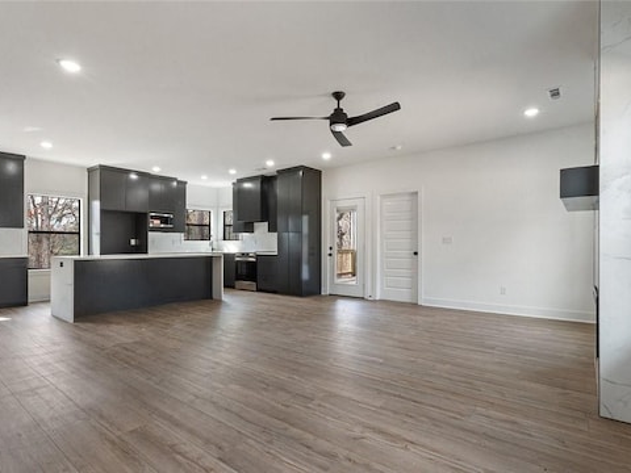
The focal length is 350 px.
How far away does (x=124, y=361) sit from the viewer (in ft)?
10.7

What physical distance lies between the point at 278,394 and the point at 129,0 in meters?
2.89

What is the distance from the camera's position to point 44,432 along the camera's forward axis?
210cm

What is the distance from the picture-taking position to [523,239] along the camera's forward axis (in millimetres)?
5038

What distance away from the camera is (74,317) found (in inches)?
196

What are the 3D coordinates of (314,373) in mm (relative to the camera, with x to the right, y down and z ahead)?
(1, 1161, 2926)

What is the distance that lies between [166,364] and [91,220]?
5608 mm

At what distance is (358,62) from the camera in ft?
9.97

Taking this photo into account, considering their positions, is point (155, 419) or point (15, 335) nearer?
point (155, 419)

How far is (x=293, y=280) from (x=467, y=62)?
525cm

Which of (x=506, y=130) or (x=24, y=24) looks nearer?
(x=24, y=24)

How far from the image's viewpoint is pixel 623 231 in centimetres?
213

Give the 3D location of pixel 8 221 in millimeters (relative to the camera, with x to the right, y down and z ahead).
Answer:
(-5330, -265, 6222)

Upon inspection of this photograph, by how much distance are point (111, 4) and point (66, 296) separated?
13.7ft

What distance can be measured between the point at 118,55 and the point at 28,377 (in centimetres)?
277

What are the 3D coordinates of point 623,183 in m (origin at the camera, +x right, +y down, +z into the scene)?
(1.97, -0.34, 2.14)

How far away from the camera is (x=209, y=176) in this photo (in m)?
8.46

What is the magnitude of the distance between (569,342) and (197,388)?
12.6 feet

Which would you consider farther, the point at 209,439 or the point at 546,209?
the point at 546,209

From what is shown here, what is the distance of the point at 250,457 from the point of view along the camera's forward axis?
1830mm

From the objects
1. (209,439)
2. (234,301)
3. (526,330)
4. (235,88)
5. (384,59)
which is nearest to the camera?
(209,439)

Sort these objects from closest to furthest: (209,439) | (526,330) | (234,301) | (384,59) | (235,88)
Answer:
(209,439)
(384,59)
(235,88)
(526,330)
(234,301)

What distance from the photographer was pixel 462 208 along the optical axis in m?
5.62
